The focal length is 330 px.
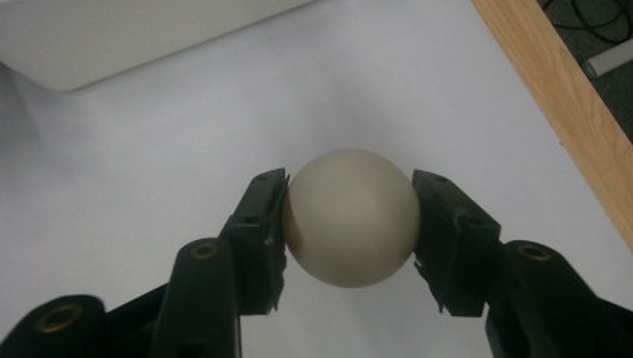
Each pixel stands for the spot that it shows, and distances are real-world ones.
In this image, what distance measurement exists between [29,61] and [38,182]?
84 millimetres

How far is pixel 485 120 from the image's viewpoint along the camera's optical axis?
0.29 m

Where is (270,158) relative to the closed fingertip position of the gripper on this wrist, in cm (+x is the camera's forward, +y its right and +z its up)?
(14.2, -4.4, 2.2)

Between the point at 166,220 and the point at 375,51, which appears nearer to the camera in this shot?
the point at 166,220

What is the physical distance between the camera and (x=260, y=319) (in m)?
0.23

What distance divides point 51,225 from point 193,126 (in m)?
0.12

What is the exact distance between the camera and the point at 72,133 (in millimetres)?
233

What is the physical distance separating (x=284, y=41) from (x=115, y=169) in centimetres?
16.6

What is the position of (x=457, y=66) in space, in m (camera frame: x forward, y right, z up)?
(0.298, 0.131, 0.104)

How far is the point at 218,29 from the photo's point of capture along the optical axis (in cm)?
24.8

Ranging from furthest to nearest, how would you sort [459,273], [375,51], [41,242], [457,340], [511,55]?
[511,55], [375,51], [457,340], [41,242], [459,273]

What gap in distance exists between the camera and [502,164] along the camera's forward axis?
288mm

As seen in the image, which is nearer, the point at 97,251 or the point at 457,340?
the point at 97,251

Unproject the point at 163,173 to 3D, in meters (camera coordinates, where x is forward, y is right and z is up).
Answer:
(0.239, -0.112, 0.004)

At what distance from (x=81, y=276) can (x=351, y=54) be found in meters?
0.27

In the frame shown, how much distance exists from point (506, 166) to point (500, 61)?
102 mm

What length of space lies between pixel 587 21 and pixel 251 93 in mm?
1402

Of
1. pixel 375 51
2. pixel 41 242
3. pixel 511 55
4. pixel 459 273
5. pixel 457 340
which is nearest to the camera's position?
pixel 459 273

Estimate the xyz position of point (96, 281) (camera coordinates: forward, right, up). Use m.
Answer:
(0.220, -0.150, -0.070)

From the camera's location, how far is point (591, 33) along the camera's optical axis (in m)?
1.12

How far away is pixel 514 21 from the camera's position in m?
0.34

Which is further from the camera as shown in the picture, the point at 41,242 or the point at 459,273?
the point at 41,242

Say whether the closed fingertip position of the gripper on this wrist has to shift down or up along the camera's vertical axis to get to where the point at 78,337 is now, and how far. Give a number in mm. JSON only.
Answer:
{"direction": "down", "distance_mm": 18}

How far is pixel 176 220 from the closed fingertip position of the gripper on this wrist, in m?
0.17

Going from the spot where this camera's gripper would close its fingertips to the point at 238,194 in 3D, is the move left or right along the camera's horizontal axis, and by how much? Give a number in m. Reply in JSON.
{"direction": "left", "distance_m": 0.067}

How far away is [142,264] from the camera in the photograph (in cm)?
22.6

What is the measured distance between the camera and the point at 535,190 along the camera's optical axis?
0.29m
